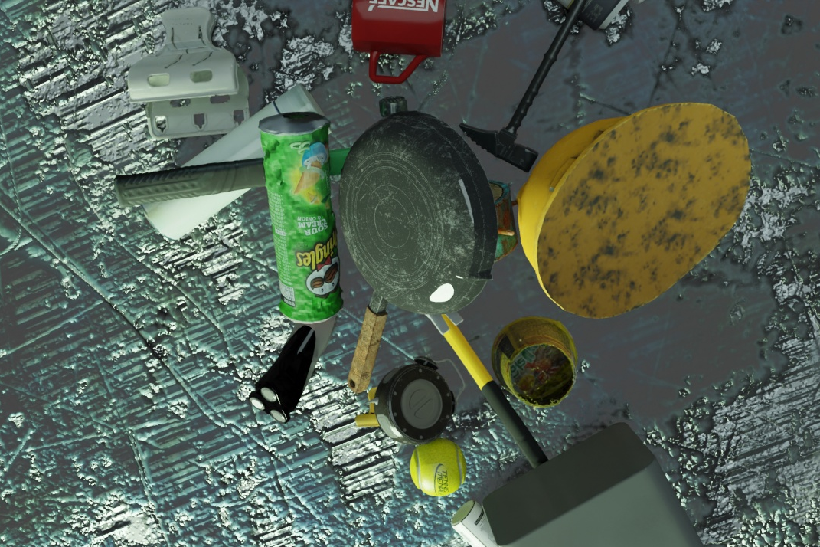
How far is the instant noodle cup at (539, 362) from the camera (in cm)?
77.3
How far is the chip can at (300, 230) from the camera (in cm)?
74.6
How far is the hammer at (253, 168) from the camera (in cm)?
76.8
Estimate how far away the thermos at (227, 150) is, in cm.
80.5
